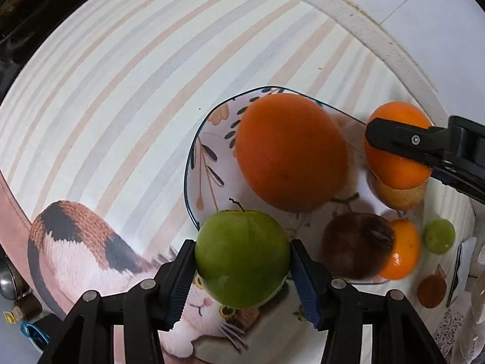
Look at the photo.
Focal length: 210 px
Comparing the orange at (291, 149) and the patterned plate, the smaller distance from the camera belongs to the orange.
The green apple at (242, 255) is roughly 4.8 centimetres across.
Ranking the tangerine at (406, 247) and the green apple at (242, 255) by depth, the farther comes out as the tangerine.
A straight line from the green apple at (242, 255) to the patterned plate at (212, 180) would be 8.4 centimetres long.
